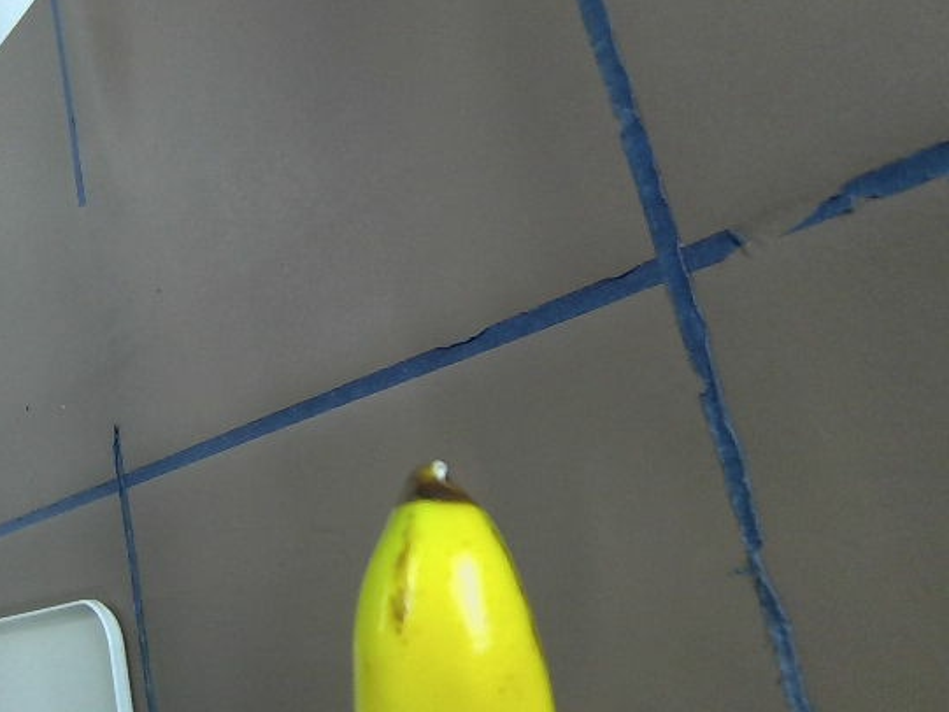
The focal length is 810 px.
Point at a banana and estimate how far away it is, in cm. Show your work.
Location: (455, 709)
Opposite edges: (354, 639), (533, 626)
Apparent size = sqrt((533 - 354)**2 + (639 - 626)**2) = 179 px
True size ~ 3.0 cm
Distance = focal length * true size / apparent size = 810 * 3.0 / 179 = 13.6 cm
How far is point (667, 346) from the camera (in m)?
0.30
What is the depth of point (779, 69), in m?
0.27
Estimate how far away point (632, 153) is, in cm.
30.9
